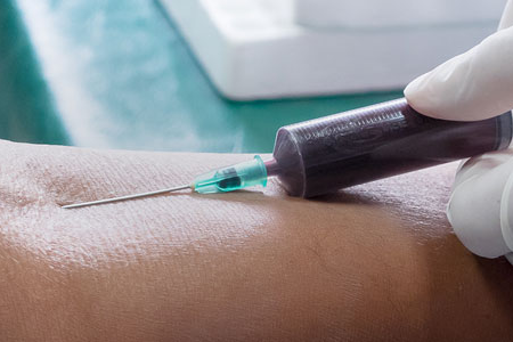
What's the z-distance of the metal needle shaft from the camera? A rough figure will do. Write numbers in words.
Answer: Thirty-two centimetres
For this image, is the syringe less than 60 centimetres away from the camera? (yes/no)
Answer: Yes
Measure the straight-line distance from the metal needle shaft seen at x=125, y=197 to the syringe seen at x=351, y=152. A rough figure will do. Write numbers in words.
Answer: Five centimetres
So how far is point x=376, y=159 from point x=481, y=292? A rough figure will do. Write numbers in words.
Answer: Four centimetres
